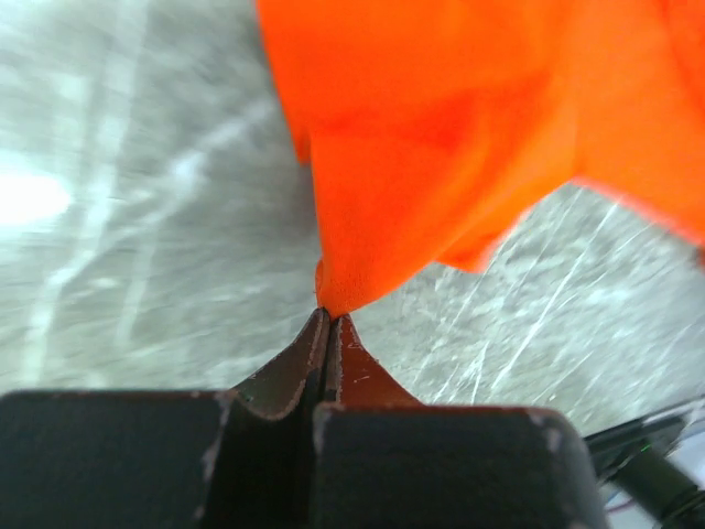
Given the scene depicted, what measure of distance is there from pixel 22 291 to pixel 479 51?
0.695 ft

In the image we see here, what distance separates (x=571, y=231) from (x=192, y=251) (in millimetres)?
233

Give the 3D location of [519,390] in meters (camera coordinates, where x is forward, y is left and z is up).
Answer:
(0.340, -0.133, -0.098)

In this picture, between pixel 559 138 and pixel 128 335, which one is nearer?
pixel 128 335

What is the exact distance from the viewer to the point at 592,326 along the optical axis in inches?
13.49

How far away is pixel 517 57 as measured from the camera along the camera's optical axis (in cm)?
19.9

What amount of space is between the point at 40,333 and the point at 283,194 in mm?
113

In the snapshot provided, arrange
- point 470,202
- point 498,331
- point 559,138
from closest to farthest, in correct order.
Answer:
point 470,202, point 559,138, point 498,331

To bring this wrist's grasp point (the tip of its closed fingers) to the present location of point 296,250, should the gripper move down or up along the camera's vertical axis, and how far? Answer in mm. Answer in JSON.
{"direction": "up", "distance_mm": 25}

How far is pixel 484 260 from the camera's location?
0.836ft

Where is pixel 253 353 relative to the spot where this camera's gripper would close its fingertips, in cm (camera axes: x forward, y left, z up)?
(6.8, 4.3, -2.6)

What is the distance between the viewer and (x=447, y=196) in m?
0.19

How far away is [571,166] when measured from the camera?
0.24 meters

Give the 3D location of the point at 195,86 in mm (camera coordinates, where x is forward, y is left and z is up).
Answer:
(155, 56, 65)

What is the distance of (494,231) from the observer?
9.09 inches

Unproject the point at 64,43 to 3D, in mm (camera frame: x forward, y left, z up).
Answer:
(135, 90, 71)

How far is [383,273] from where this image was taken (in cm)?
17.5

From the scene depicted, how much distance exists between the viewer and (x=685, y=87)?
9.44 inches

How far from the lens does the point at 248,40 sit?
6.11 inches

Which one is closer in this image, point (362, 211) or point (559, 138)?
point (362, 211)

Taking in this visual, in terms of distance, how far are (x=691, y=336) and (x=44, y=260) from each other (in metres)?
0.54

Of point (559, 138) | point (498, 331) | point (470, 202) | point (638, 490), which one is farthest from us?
point (638, 490)

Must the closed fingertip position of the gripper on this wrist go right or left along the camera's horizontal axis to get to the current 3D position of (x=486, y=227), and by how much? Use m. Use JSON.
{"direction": "right", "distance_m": 0.076}

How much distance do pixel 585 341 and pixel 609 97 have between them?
199mm

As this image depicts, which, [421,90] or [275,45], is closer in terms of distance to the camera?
[275,45]

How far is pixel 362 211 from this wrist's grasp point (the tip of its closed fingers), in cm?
5.0

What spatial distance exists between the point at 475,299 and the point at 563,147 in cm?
10.0
